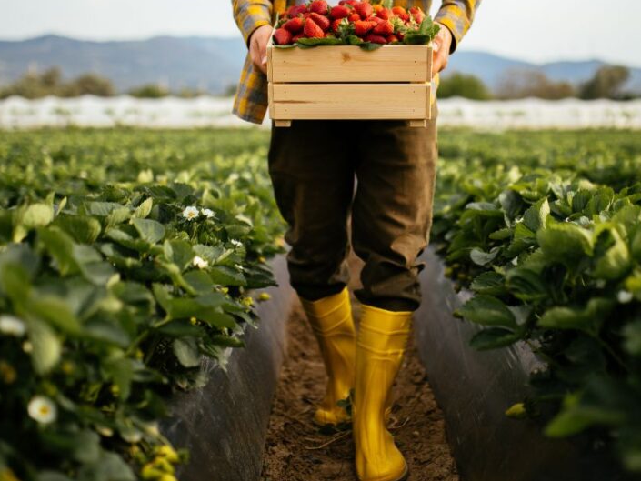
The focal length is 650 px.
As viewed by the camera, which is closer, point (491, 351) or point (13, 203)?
point (491, 351)

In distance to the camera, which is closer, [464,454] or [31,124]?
[464,454]

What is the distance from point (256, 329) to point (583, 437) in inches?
65.1

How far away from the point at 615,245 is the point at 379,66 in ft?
3.12

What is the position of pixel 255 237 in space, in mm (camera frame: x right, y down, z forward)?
(-310, -13, 3114)

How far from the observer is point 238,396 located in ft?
7.58

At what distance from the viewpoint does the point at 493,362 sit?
2316 mm

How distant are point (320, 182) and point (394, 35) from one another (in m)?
0.61

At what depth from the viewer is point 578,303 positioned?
1.62 meters

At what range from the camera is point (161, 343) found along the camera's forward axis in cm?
188

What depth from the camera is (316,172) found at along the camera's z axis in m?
2.43

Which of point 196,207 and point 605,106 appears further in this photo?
point 605,106

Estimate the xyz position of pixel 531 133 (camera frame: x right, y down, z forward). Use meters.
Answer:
(8.03, -4.09, 24.30)

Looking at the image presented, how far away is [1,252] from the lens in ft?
4.48

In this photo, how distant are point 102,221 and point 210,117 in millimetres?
44207

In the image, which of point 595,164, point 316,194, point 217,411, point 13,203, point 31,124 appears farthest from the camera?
point 31,124

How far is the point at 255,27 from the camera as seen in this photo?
2300 mm

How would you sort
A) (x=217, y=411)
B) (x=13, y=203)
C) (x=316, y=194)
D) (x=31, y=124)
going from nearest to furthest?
(x=217, y=411), (x=316, y=194), (x=13, y=203), (x=31, y=124)

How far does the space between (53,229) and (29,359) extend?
29 cm

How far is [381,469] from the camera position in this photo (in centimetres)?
231

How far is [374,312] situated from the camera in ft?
7.88

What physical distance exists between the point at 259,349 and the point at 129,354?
130cm

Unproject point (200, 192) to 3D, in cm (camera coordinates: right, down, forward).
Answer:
(-63, -25, 344)
